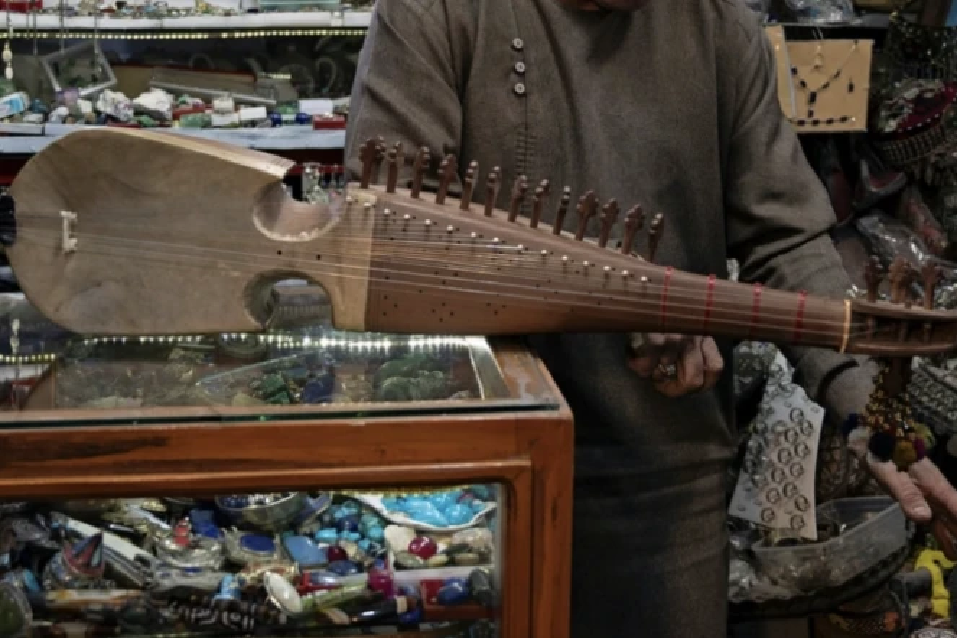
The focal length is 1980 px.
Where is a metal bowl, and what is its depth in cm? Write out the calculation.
Pixel: (266, 513)
Opposite edges: (225, 514), (302, 508)
Size in pixels = sqrt((302 - 225)**2 + (514 - 508)**2) = 77 px
True size ~ 8.0 cm
Depth = focal length * true size / size in pixels = 1980 * 8.0 / 77 = 205.7 cm
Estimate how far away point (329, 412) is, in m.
1.78
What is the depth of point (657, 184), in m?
2.29
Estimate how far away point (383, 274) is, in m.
1.96
